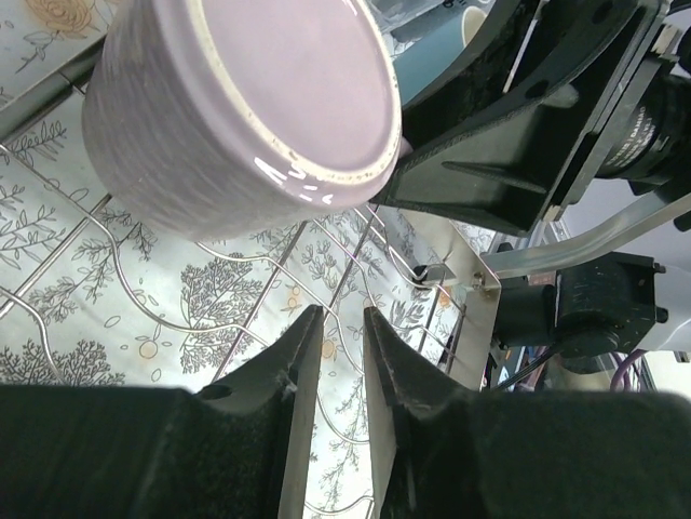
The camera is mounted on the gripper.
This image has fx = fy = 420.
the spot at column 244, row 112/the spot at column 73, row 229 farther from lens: the spot at column 73, row 229
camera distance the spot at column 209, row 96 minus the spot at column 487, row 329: -29.7 cm
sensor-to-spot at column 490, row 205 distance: 20.5 cm
